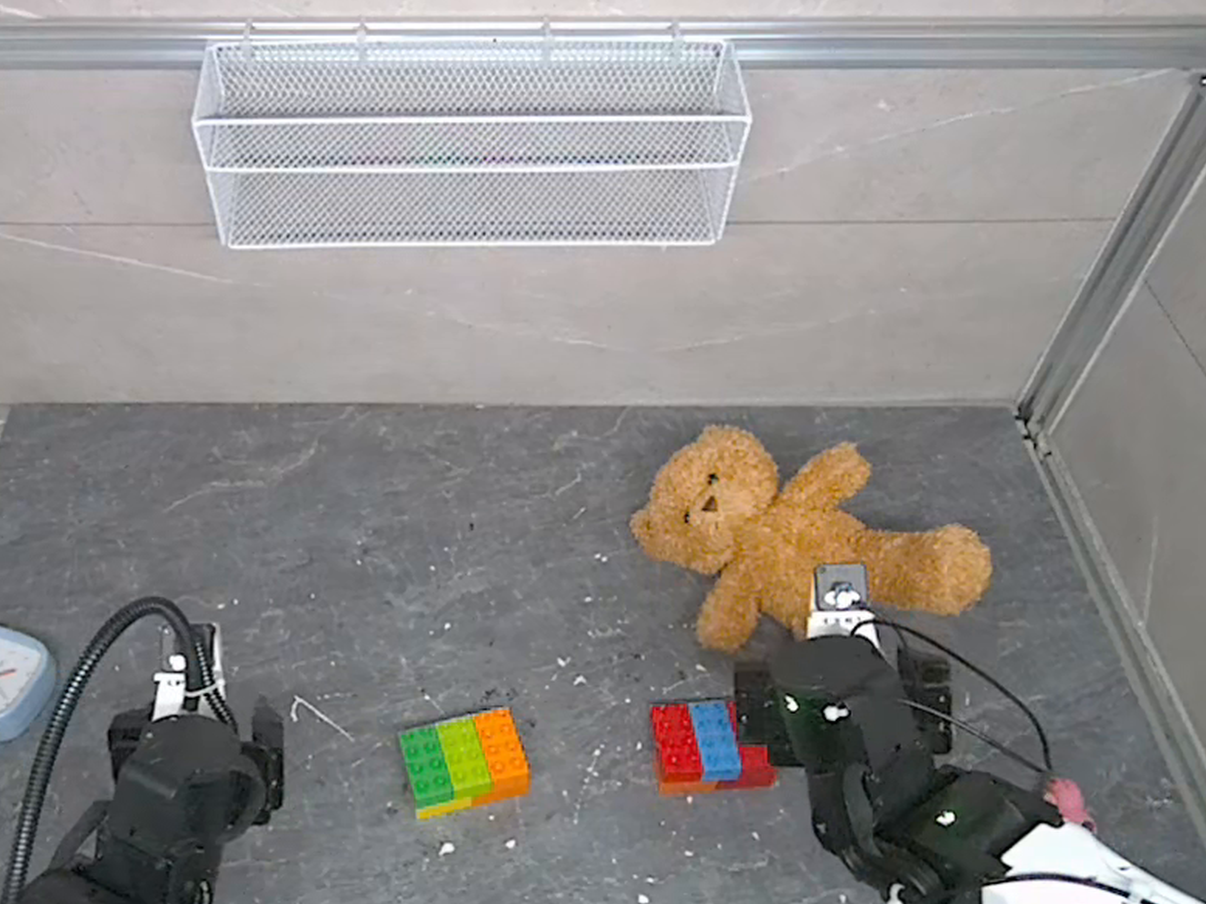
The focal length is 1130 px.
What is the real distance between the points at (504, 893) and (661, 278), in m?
0.611
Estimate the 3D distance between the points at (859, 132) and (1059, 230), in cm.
25.2
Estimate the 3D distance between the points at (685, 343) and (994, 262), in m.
0.308
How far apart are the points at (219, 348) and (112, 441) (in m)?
0.159
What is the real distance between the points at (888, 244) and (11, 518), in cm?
91.5
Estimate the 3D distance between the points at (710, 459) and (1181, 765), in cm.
50.2
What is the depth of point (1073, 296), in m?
1.160
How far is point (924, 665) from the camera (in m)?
0.755
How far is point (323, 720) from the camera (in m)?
0.990
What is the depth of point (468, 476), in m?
1.178
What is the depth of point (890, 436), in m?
1.216
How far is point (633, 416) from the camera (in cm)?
123.9
